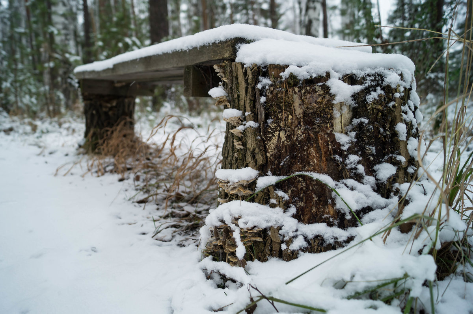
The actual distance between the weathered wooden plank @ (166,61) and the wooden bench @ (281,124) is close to 0.686 meters.
